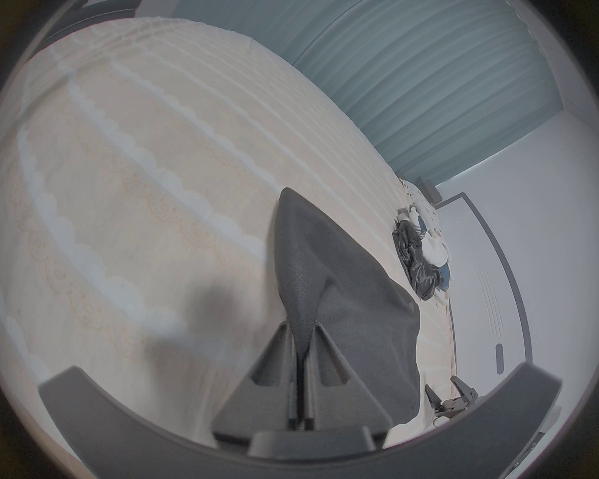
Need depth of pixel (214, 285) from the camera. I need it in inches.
3.7
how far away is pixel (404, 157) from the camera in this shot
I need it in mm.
1258
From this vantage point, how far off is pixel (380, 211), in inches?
15.0
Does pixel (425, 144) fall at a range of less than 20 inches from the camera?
no
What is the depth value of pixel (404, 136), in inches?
43.8
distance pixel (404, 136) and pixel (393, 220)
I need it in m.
1.248
